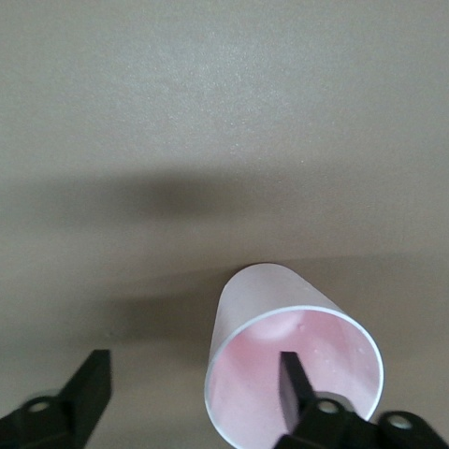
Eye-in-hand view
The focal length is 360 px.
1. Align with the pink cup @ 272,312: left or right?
My answer: right.
